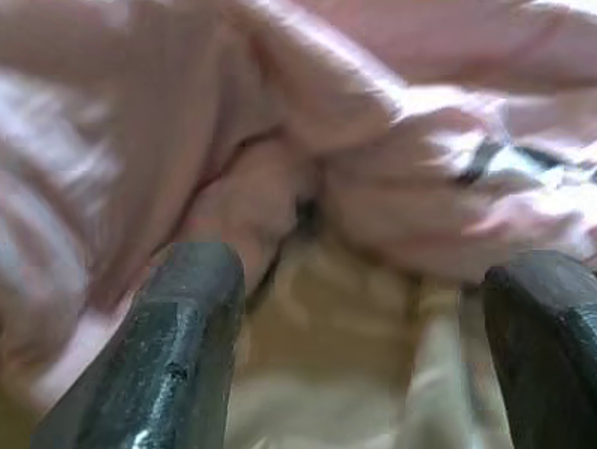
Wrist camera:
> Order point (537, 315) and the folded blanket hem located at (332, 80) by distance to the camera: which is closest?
point (537, 315)
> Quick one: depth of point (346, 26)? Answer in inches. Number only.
14.4
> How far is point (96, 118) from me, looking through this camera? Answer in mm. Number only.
263
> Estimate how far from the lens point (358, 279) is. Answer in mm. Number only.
315
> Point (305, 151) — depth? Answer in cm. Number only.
29.8
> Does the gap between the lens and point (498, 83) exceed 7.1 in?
Yes.
